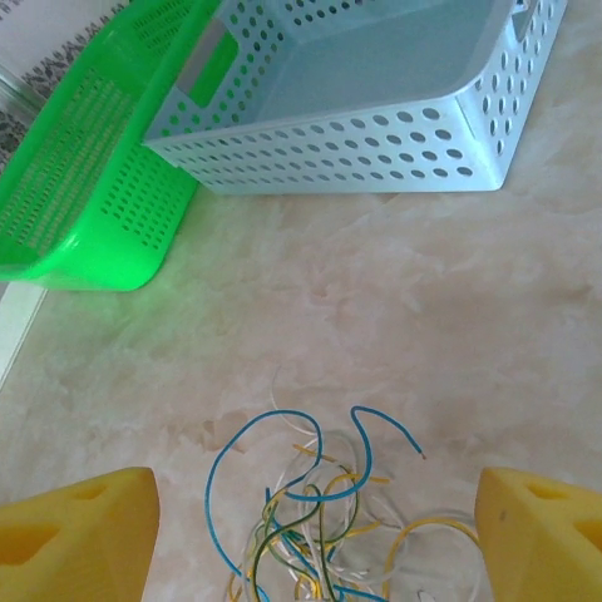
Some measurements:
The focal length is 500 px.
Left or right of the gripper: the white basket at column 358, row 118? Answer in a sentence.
Relative to the gripper, the white basket at column 358, row 118 is on the right.
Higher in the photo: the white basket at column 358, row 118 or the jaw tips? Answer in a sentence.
In the photo, the white basket at column 358, row 118 appears higher than the jaw tips.
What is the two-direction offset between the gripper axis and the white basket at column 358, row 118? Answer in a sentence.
To line the gripper up with the white basket at column 358, row 118 in its own frame, it should move 2.3 cm to the right and 4.8 cm up.
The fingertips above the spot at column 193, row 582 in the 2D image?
Yes.
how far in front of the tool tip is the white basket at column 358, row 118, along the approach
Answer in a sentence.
Moving straight along its axis, the tool tip reaches the level of the white basket at column 358, row 118 after 21.3 cm.
